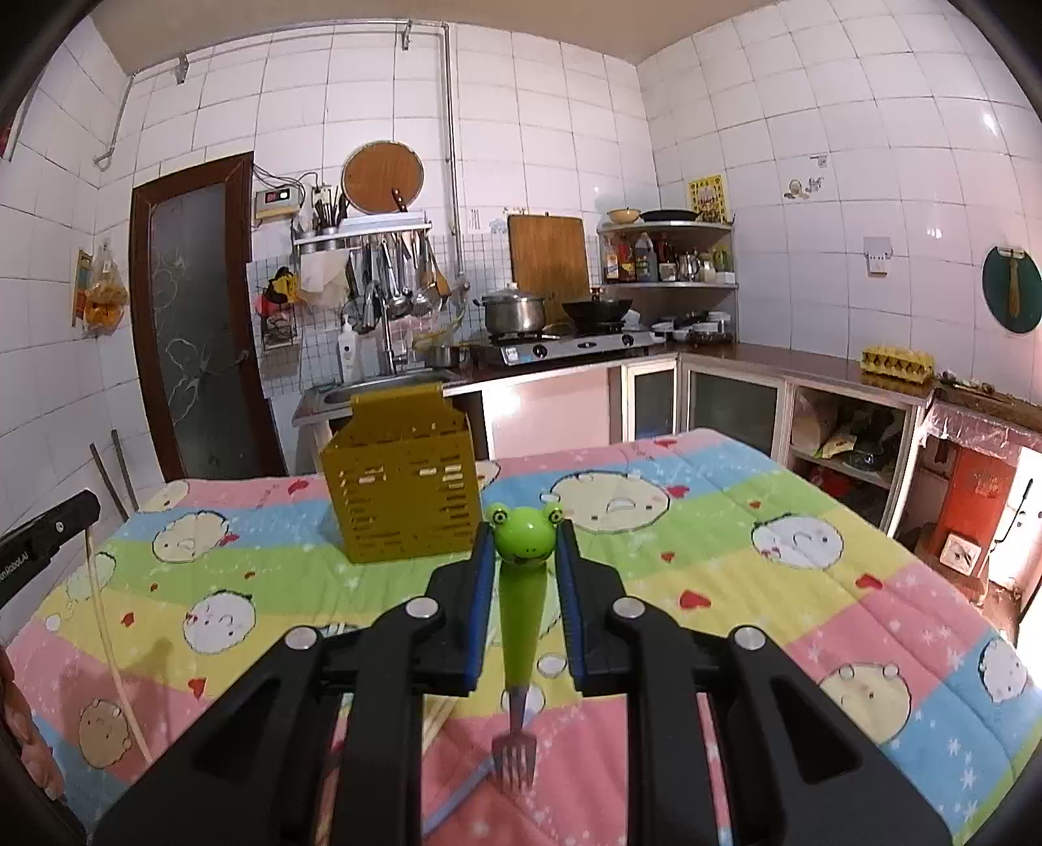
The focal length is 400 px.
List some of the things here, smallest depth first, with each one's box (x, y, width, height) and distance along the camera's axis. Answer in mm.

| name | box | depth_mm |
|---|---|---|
| yellow plastic basket | [321, 385, 160, 179] | 372 |
| silver gas stove | [470, 329, 196, 38] | 1383 |
| round wooden cutting board | [342, 141, 82, 72] | 1410 |
| stainless steel pot | [474, 290, 72, 47] | 1481 |
| metal ladle | [380, 238, 33, 82] | 1533 |
| white plastic bottle | [337, 320, 25, 65] | 1539 |
| metal ladle | [414, 233, 31, 83] | 1615 |
| black wok | [562, 299, 70, 28] | 1634 |
| stainless steel pot | [425, 345, 39, 25] | 1686 |
| yellow bowl | [607, 208, 33, 17] | 1857 |
| rectangular wooden cutting board | [508, 215, 82, 108] | 1879 |

